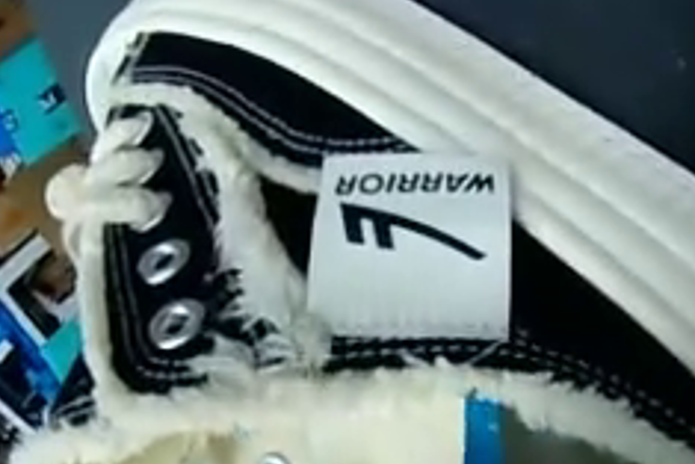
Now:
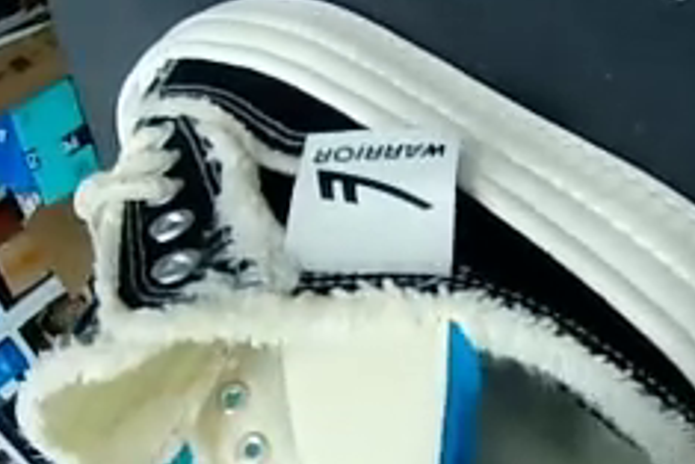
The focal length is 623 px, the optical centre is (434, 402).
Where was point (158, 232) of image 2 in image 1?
[148, 271]
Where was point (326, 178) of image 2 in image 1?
[352, 215]
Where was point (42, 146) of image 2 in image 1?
[19, 107]
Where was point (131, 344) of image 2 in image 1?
[135, 433]
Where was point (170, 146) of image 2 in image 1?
[149, 143]
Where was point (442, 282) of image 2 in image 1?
[501, 355]
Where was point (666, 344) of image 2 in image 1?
out of view
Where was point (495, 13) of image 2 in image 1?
out of view
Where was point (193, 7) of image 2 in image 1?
out of view
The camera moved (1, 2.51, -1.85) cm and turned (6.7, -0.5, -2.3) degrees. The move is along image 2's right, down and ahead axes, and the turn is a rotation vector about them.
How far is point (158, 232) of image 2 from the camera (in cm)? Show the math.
Same point in image 1: (148, 271)
Lens distortion: too large to triangulate
Estimated depth ≈ 13.4 cm
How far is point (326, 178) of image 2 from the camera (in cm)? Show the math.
Same point in image 1: (352, 215)
Lens distortion: too large to triangulate
Estimated depth ≈ 12.5 cm
